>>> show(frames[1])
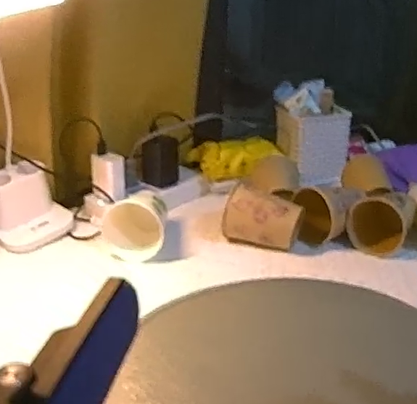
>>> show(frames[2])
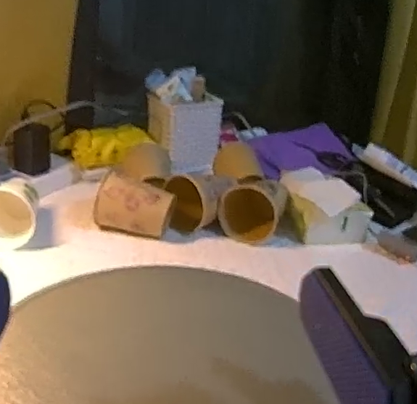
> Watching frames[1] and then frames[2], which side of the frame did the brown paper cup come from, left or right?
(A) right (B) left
A
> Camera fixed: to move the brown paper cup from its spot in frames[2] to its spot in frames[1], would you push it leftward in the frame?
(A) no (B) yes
A
